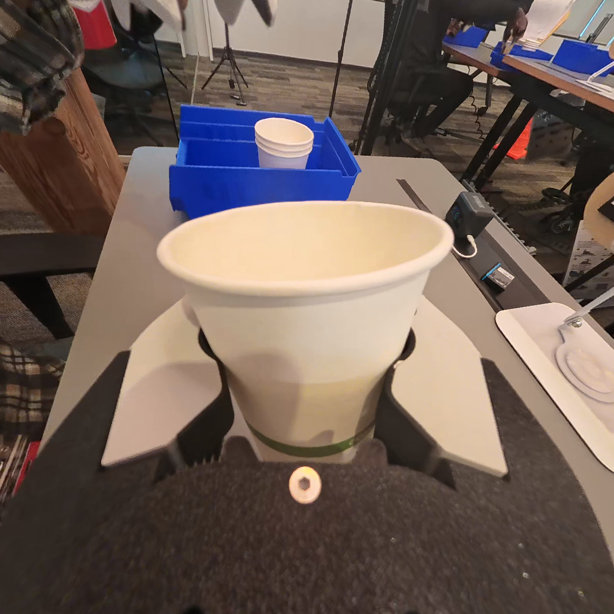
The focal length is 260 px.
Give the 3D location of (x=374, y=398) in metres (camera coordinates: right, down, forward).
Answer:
(0.023, 0.031, 0.088)

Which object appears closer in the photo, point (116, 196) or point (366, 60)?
point (116, 196)

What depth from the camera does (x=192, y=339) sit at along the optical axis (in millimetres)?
89

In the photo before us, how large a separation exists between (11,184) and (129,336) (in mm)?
2086

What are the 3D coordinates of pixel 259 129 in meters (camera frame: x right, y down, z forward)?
(-0.073, -0.271, 0.394)

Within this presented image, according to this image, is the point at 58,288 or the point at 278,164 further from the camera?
the point at 58,288

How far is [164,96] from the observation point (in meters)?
2.306

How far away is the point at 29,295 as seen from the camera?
0.459 meters

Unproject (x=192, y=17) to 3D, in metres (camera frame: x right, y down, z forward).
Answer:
(-1.440, -3.640, 3.235)

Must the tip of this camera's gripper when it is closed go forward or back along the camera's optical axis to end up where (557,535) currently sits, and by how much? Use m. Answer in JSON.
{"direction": "back", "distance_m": 0.097}

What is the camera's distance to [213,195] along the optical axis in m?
0.394

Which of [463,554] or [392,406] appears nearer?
[463,554]

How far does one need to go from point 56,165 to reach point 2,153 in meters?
0.085

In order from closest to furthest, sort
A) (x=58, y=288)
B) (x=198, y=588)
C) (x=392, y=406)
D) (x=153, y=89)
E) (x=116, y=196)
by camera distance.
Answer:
(x=198, y=588) → (x=392, y=406) → (x=116, y=196) → (x=58, y=288) → (x=153, y=89)

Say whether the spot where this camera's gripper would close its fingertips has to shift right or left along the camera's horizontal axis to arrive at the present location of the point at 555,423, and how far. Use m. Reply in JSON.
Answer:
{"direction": "right", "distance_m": 0.302}

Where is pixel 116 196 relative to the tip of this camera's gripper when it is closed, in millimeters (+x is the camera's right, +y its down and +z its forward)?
(-507, -286, 542)

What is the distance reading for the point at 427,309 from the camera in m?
0.109

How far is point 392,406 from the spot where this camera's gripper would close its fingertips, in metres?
0.086

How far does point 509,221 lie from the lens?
199.9 centimetres

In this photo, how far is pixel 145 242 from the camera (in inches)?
15.56

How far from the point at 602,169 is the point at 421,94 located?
1.311m

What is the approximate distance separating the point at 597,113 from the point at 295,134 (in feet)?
5.932

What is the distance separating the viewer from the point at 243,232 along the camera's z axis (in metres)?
0.116

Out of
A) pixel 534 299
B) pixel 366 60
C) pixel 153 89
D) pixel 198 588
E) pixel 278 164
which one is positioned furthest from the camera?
pixel 366 60

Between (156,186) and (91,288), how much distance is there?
247 mm

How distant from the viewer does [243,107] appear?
2721 mm

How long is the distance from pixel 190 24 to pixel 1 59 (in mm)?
4775
